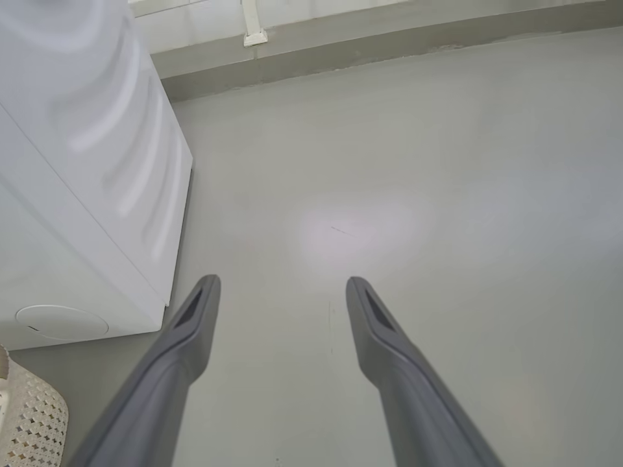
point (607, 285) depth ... 404 mm
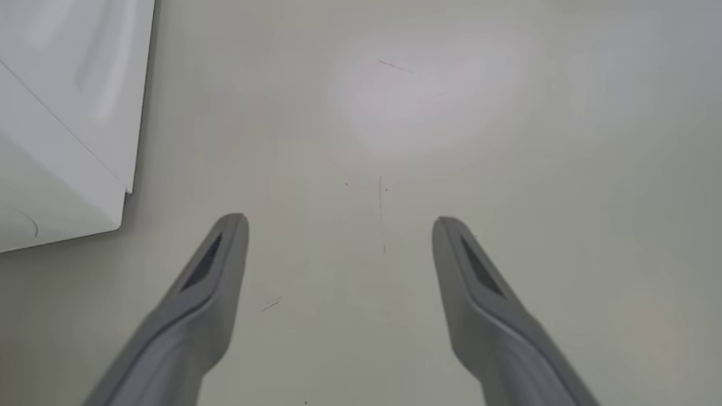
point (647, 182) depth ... 367 mm
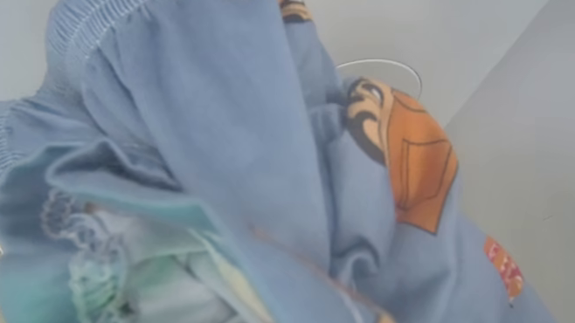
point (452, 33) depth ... 315 mm
